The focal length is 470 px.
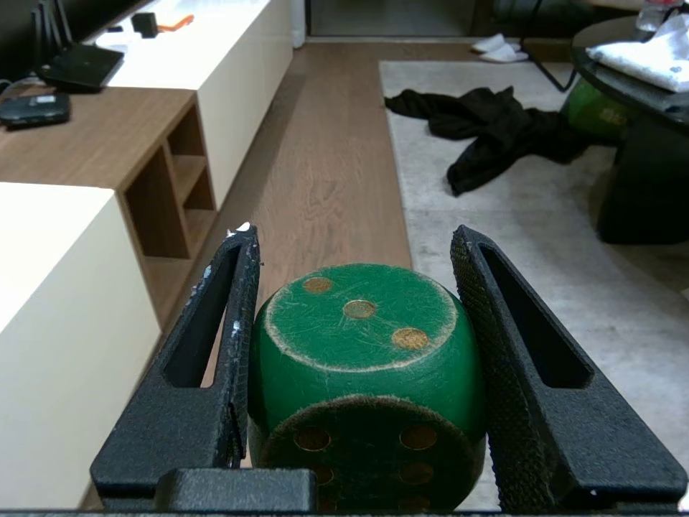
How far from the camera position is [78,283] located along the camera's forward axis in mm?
557

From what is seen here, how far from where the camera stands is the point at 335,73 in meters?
2.180

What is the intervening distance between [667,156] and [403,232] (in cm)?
59.9

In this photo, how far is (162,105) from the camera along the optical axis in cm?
83.4

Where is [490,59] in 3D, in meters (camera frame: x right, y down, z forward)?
(0.706, -0.971, 2.340)

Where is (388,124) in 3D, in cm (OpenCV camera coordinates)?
(15.9, -49.6, 175.9)

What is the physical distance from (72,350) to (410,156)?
4.073 ft

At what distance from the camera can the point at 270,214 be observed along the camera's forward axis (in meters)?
1.314

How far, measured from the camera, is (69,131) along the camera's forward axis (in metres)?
0.754

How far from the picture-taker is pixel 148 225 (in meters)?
0.896

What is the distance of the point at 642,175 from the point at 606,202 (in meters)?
0.101

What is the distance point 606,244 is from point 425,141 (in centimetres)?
68.3

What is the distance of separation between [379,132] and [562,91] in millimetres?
925

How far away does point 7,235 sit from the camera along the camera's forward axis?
53.3 cm

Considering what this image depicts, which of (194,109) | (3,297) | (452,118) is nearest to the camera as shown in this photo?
(3,297)

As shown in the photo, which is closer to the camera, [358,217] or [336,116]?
[358,217]

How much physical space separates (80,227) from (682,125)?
36.61 inches

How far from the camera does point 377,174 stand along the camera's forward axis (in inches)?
58.34

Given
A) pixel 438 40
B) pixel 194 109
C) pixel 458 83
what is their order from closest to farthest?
pixel 194 109, pixel 458 83, pixel 438 40

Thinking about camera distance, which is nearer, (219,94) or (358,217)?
(219,94)

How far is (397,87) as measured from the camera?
6.737ft

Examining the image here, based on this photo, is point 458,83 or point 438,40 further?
point 438,40

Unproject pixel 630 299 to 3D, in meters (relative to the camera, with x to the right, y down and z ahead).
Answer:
(0.634, 0.092, 1.077)
